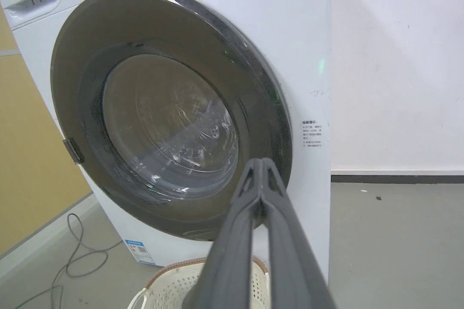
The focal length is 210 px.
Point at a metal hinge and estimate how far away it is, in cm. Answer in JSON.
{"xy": [69, 143], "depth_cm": 43.9}
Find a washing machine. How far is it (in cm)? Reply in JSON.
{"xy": [182, 82], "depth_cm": 38.1}
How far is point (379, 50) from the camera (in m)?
0.688
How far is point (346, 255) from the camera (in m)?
0.644
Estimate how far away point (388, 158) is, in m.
0.844
